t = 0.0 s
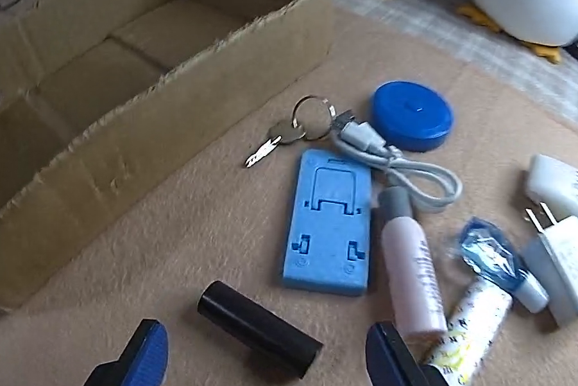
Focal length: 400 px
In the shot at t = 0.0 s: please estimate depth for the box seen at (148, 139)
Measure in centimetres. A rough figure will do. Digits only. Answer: 17
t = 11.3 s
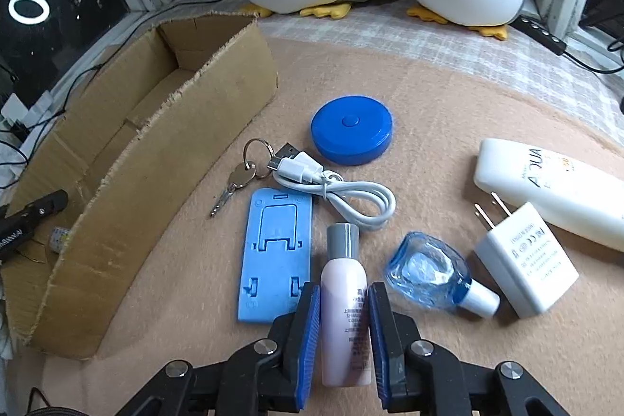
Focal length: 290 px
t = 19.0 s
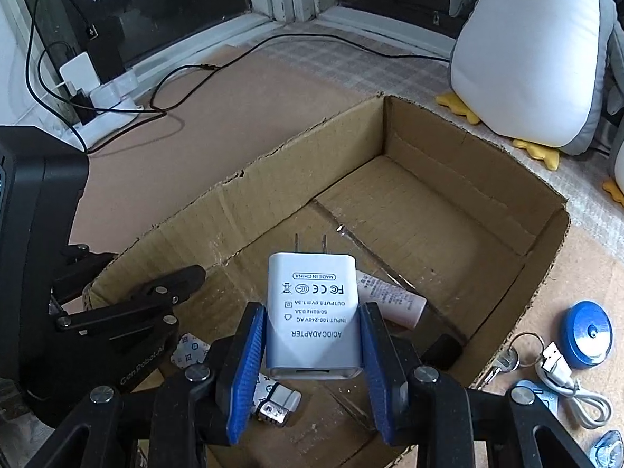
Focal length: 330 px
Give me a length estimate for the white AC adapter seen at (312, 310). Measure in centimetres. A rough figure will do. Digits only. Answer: 5
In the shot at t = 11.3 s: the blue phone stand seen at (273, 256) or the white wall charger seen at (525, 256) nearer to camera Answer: white wall charger
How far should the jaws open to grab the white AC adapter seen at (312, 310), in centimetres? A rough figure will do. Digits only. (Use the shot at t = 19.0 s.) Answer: 3
